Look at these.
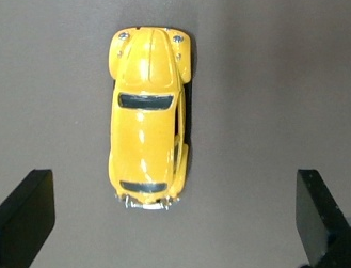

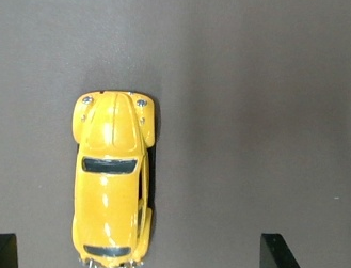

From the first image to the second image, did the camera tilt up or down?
up
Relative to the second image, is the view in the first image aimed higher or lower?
lower
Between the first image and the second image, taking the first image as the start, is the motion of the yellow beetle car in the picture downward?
yes
